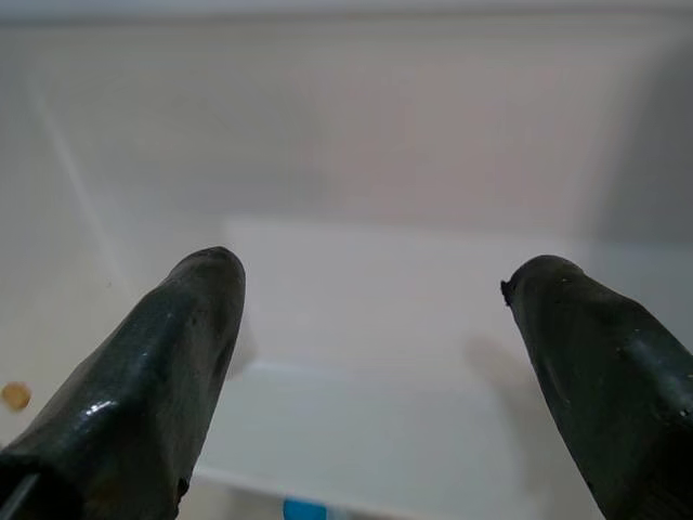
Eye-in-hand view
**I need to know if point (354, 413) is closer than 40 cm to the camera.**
yep

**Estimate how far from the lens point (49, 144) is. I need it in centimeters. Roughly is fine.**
18 cm

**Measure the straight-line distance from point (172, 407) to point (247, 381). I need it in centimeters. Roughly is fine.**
19 cm

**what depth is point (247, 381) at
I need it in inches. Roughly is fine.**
10 in

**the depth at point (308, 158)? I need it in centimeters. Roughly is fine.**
16 cm

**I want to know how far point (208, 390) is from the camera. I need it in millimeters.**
77 mm

